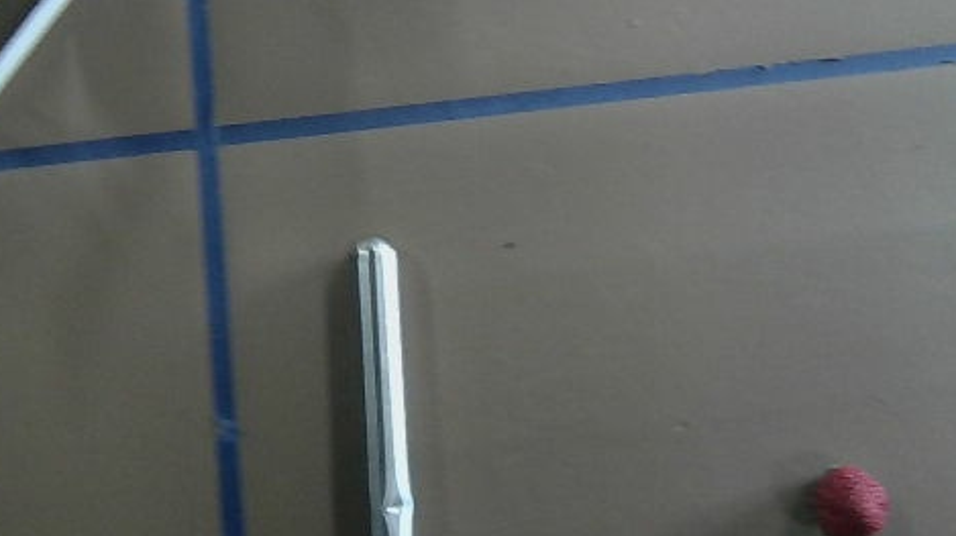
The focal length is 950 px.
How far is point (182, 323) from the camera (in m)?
0.431
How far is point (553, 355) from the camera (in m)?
0.433
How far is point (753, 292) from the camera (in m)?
0.438
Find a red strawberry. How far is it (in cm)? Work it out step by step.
Location: (851, 502)
Opposite edges: (816, 516), (885, 491)
Span in pixels = √((885 - 816)² + (516 - 491)²) = 73 px
Physical span ≈ 3.1 cm
Distance from the camera = focal length × physical span / span in pixels = 950 × 3.1 / 73 = 40.3 cm
